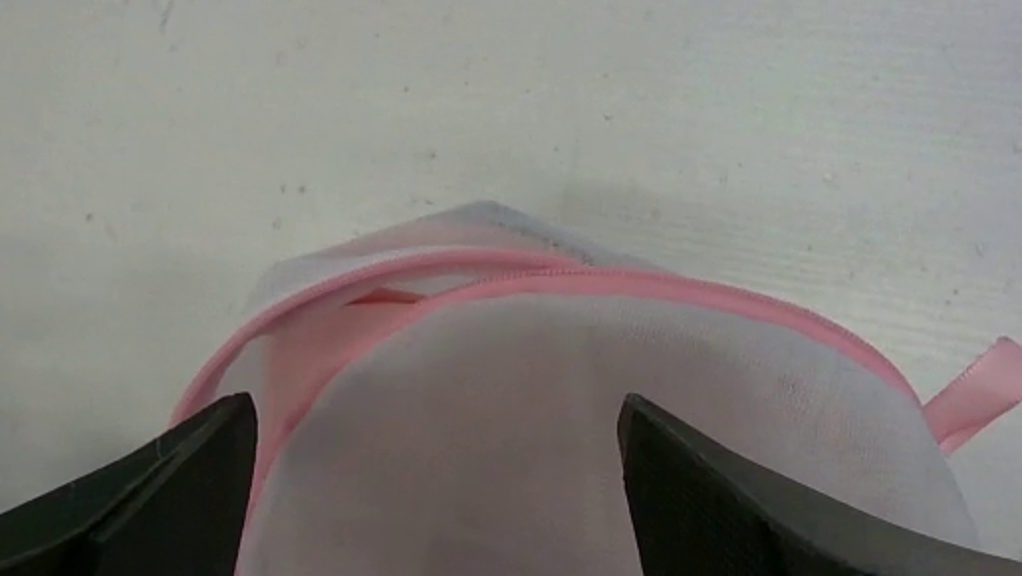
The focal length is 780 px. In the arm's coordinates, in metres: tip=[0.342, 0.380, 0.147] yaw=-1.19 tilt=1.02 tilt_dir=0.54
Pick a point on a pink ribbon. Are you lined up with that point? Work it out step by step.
Pink ribbon: pixel (993, 384)
Going straight down, the gripper lands at: (529, 402)
Offset right in the image ≈ 0.147 m
Offset up in the image ≈ 0.006 m
Image right, in the arm's axes = (cos(yaw), sin(yaw)) = (cos(-1.19), sin(-1.19)) = (0.372, -0.928)
Image up, in the arm's axes = (-sin(yaw), cos(yaw)) = (0.928, 0.372)
Move = offset right * image right + offset up * image up = 0.147 * (0.372, -0.928) + 0.006 * (0.928, 0.372) = (0.060, -0.134) m
Target = tip + move = (0.342, 0.380) + (0.060, -0.134) = (0.402, 0.246) m
Distance to move = sqrt(0.060^2 + (-0.134)^2) = 0.147 m
Lined up (within 0.02 m)? 0.147 >= 0.02, so no
